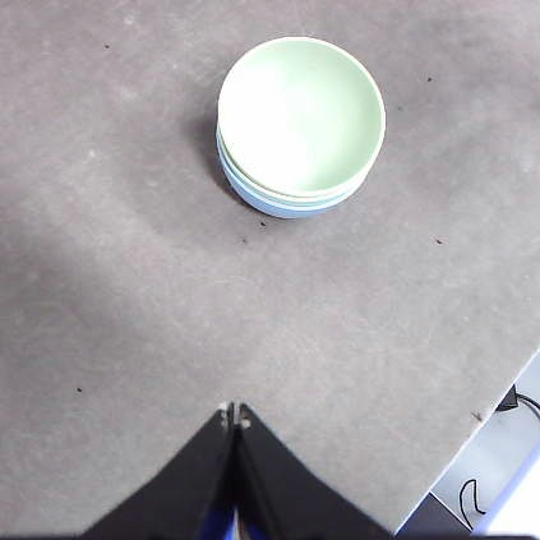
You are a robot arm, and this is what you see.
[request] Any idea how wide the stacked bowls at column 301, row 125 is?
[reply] 14.0 centimetres
